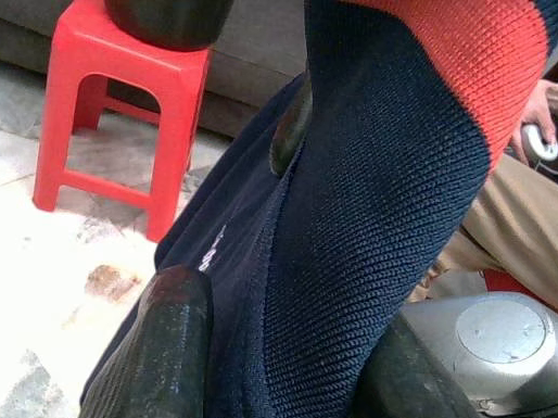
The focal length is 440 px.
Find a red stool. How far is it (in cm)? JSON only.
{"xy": [92, 51], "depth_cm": 76.4}
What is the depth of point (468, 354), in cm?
29.1
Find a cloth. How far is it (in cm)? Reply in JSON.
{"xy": [313, 255], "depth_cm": 6.7}
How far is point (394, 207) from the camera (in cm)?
6.2
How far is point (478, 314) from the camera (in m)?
0.303
